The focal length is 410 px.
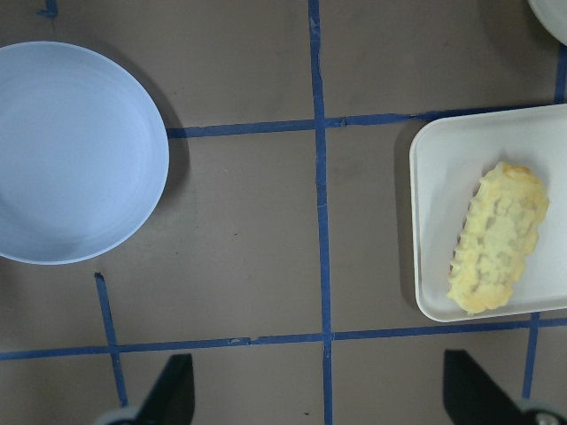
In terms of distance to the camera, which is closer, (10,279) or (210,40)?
(210,40)

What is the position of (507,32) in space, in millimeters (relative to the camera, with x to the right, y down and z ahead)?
(209, -170, 387)

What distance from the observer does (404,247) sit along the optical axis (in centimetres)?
44.2

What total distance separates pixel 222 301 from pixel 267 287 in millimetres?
52

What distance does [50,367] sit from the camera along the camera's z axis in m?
0.477

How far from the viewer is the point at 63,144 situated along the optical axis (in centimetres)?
40.9

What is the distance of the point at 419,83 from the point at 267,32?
0.154 m

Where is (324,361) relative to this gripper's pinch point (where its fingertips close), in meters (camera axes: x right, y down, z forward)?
(0.034, 0.115, 0.316)

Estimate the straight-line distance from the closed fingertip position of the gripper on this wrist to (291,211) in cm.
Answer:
27.7

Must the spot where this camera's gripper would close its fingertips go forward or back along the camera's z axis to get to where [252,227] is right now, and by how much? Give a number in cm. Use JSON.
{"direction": "forward", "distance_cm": 27.5}

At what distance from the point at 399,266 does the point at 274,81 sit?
23.5cm

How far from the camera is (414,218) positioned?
42.6 cm

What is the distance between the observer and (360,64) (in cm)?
39.4

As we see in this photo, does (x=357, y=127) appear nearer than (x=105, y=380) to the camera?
Yes

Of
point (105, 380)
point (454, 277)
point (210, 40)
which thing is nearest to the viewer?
point (210, 40)

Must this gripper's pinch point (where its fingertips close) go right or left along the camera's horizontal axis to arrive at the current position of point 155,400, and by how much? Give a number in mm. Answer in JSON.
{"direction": "left", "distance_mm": 48}

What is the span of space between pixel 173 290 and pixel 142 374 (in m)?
0.114

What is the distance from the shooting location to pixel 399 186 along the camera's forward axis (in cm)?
42.5

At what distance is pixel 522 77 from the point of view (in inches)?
15.67

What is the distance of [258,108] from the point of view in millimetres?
404

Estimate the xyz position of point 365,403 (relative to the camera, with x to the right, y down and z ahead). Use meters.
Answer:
(0.095, 0.228, 0.491)

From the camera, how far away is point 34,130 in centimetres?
40.6

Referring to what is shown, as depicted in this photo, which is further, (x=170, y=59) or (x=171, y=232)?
(x=171, y=232)

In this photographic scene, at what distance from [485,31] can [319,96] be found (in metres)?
0.167

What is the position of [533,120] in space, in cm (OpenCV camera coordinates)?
(24.6, -9.1, 40.6)

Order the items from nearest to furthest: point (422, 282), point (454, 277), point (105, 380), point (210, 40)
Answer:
point (210, 40)
point (454, 277)
point (422, 282)
point (105, 380)

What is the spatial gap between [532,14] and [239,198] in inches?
13.02
